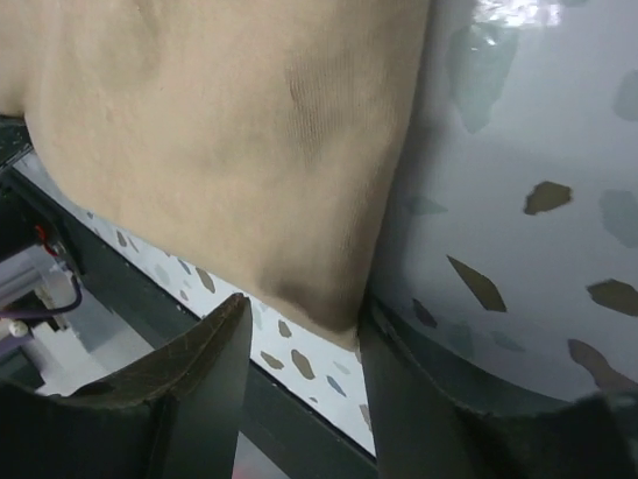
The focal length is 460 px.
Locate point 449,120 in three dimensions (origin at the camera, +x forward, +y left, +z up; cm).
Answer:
(9.5, -2.7, 2.4)

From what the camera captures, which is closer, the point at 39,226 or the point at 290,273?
the point at 290,273

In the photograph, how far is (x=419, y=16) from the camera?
8.4 centimetres

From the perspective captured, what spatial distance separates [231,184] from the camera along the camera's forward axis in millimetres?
144

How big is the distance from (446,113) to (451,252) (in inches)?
1.40

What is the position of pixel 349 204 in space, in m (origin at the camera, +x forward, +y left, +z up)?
(0.114, -0.008, 0.009)

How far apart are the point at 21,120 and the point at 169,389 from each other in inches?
10.31

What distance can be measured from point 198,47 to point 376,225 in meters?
0.069

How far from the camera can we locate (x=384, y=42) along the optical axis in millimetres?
86

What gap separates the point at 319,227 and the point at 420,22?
0.058m

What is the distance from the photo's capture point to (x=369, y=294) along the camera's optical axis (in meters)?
0.147

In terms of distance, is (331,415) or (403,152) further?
(331,415)

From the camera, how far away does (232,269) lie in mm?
166

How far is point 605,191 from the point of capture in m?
0.081

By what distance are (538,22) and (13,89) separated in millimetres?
264

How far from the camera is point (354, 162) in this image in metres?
0.107

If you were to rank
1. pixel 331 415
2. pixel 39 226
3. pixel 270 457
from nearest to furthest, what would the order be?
pixel 331 415 → pixel 270 457 → pixel 39 226

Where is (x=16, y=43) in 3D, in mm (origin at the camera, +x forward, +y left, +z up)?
(218, 147, 95)

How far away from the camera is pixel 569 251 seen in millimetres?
92

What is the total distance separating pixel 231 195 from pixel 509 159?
8.6cm

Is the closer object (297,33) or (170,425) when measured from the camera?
(170,425)

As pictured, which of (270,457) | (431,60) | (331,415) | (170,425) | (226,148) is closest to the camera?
(170,425)

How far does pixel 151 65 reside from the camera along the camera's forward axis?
5.76 inches
